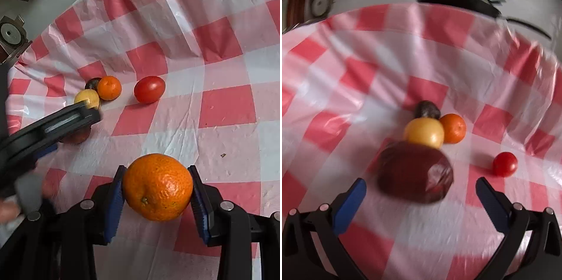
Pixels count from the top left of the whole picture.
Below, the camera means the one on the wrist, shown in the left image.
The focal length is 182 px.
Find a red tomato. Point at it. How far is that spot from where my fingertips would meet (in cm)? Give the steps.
Where the fingertips would meet: at (158, 176), depth ≈ 12.9 cm
Red tomato: at (150, 89), depth ≈ 21.3 cm
Forward = object depth - fingertip depth = 21.3 - 12.9 = 8.4 cm
Right of the fingertips ≈ -0.9 cm
Down from the fingertips ≈ -8.0 cm
Total distance = √(forward² + right² + down²) = √(8.4² + (-0.9)² + (-8.0)²) = 11.6 cm
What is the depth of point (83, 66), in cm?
29.9
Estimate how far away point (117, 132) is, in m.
0.22
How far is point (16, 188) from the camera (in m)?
0.10
